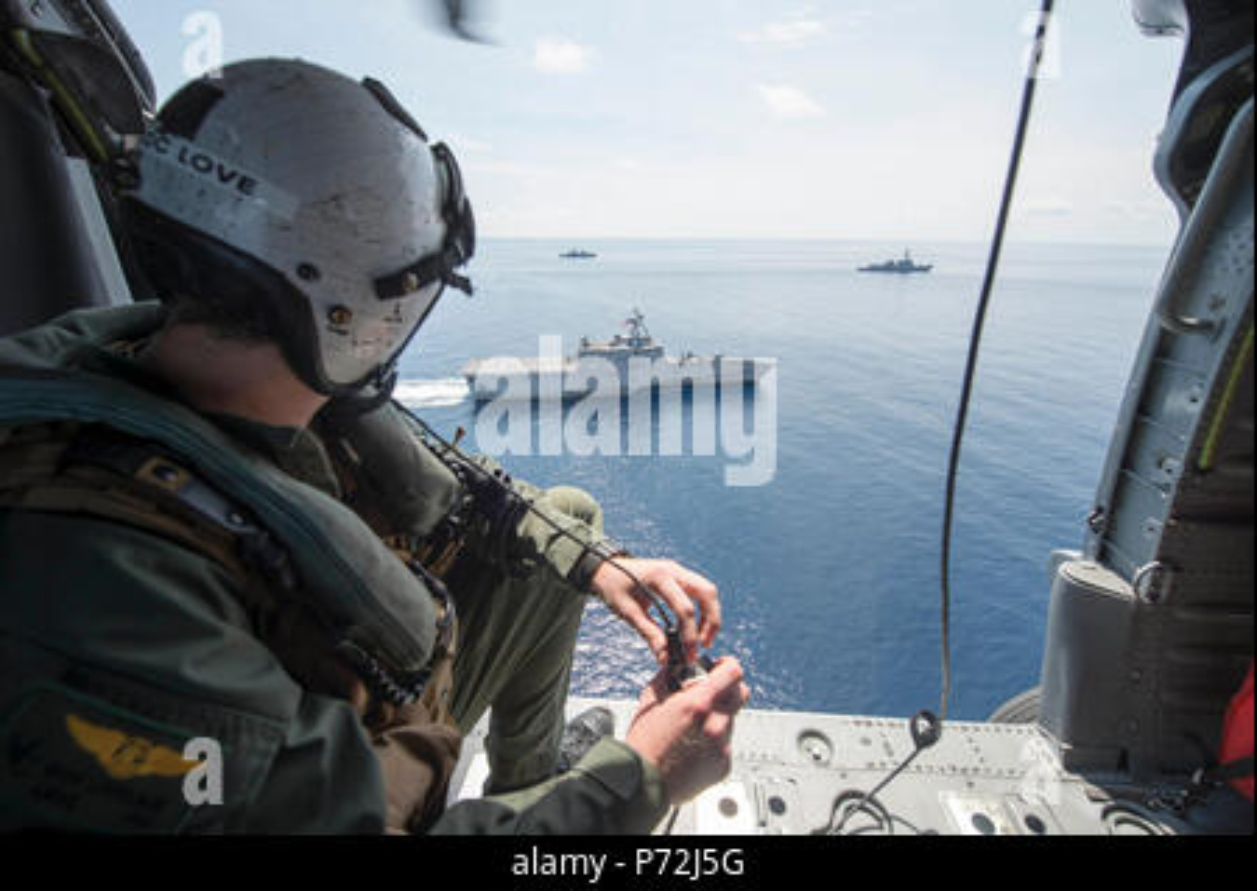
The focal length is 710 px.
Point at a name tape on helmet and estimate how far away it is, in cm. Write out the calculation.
Pixel: (216, 174)
Edges: (143, 141), (297, 208)
Span in the image = sqrt((297 - 143)^2 + (208 - 141)^2) = 168 px
Physical span: about 13.2 cm
Depth = focal length * physical span / span in the image = 710 * 13.2 / 168 = 55.8 cm
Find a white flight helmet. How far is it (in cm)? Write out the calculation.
Pixel: (303, 213)
Edges: (157, 115), (434, 303)
Span in the image = sqrt((434 - 157)^2 + (303 - 115)^2) = 335 px
Physical span: about 26.8 cm
Depth = focal length * physical span / span in the image = 710 * 26.8 / 335 = 56.8 cm
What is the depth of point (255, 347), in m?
0.575
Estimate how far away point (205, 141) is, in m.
0.560
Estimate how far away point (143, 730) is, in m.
0.444
